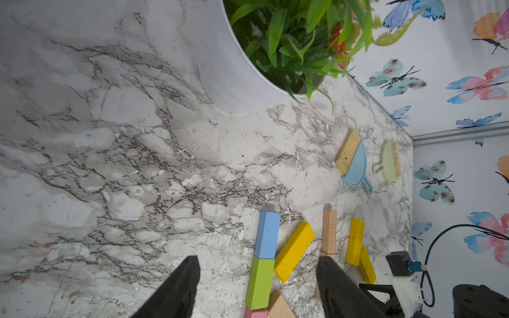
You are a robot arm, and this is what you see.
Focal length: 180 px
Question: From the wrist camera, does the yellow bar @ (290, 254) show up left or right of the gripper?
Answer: Going by the photo, right.

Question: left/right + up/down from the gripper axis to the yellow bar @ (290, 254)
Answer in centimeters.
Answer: The gripper should go 5.3 centimeters to the right and 15.9 centimeters down.

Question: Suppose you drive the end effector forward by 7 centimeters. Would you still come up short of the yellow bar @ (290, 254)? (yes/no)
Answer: Yes.

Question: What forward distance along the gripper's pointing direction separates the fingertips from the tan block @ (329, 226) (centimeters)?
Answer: That'd be 19.0 centimeters.

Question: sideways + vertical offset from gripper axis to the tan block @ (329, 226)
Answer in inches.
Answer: The alignment correction needed for the tan block @ (329, 226) in the tool frame is 5.5 inches to the right and 6.7 inches down.

